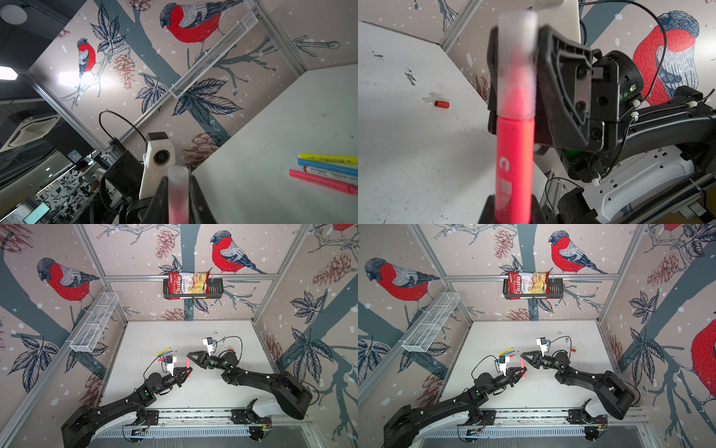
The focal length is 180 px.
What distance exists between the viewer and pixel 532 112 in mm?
64

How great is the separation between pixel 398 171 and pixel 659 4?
0.800 metres

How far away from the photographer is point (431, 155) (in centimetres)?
35.0

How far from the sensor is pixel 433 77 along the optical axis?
53.7 cm

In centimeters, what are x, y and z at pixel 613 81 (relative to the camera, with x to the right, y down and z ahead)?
(5.6, -2.2, 14.4)

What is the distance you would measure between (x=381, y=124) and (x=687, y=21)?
839 mm

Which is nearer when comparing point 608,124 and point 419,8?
point 608,124

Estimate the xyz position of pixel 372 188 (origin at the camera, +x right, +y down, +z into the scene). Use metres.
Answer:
(-0.241, 0.105, 0.233)

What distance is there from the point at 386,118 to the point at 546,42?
1.307ft

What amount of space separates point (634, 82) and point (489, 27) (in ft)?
2.286

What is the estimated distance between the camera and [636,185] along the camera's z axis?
373 mm

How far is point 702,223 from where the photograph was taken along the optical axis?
64.5 centimetres

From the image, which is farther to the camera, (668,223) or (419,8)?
(668,223)

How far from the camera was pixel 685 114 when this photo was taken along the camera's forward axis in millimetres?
298

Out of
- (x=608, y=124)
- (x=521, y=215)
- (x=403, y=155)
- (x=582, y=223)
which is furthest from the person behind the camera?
(x=582, y=223)

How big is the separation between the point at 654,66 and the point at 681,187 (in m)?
0.367

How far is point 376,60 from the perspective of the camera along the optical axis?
387mm

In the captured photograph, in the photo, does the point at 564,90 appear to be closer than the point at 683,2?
Yes

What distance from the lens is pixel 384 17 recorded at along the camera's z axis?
0.513 metres

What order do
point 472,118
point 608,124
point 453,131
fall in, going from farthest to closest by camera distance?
1. point 472,118
2. point 453,131
3. point 608,124

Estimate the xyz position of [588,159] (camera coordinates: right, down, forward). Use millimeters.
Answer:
(62, 54, 239)

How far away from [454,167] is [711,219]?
76.4cm

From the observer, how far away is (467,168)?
1.337 ft
